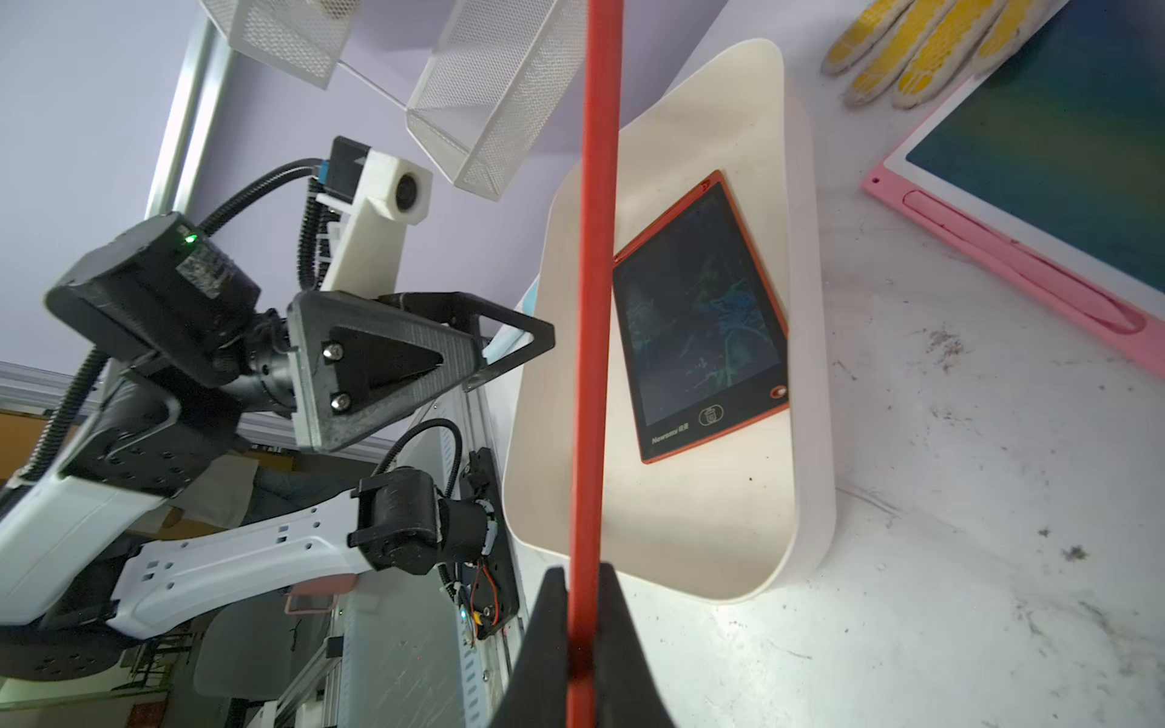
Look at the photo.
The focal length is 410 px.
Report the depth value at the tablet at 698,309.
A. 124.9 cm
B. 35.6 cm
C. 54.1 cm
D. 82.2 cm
B.
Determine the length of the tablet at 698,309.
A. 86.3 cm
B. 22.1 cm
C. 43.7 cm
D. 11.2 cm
B.
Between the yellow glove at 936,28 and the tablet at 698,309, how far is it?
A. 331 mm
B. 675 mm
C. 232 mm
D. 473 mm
C.
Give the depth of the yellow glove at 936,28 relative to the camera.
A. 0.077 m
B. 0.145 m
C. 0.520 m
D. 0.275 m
D.
